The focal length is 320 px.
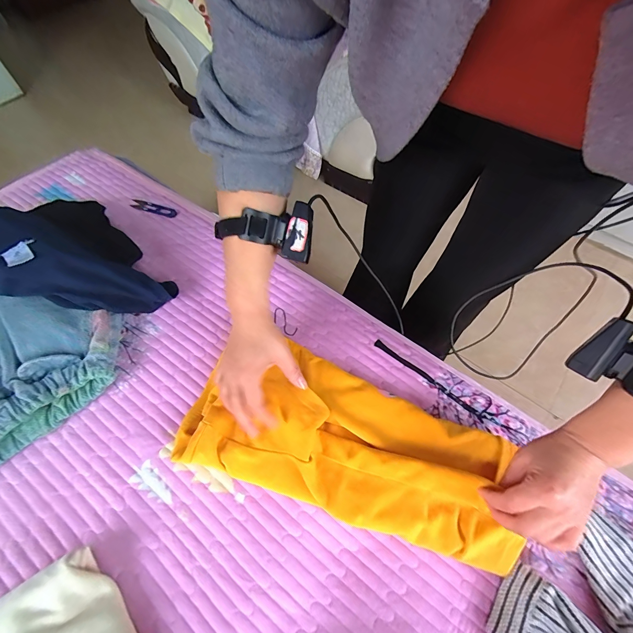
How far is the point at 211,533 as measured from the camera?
0.392 m

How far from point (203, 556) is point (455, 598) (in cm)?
29.4

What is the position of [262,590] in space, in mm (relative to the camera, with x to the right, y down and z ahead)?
(-61, 312, 368)

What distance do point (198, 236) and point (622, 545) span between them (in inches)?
29.64

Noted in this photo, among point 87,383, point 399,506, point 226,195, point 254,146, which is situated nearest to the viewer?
point 254,146

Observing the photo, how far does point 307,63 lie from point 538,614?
57.1 centimetres

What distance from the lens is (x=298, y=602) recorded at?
36.5 centimetres

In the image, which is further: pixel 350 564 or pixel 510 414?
pixel 510 414

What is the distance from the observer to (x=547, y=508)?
31.5cm

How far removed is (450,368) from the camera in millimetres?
514

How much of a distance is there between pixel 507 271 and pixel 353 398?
334 millimetres

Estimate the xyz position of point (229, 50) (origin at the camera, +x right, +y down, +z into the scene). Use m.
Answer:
(-0.067, -0.204, 0.249)

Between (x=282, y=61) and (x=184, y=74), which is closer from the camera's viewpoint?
(x=282, y=61)

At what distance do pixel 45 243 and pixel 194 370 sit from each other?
0.889 ft

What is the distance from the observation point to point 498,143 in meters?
0.489

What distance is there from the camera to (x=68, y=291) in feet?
1.454

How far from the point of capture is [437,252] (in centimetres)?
66.2

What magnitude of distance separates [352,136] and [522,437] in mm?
1066

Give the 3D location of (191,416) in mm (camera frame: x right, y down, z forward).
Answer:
(-171, 137, 443)

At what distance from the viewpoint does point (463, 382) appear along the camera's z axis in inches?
19.65

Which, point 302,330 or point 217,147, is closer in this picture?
point 217,147

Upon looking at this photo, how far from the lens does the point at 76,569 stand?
1.131 ft

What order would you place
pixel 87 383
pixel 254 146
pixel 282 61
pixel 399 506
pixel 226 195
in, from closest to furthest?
pixel 282 61 < pixel 254 146 < pixel 226 195 < pixel 399 506 < pixel 87 383
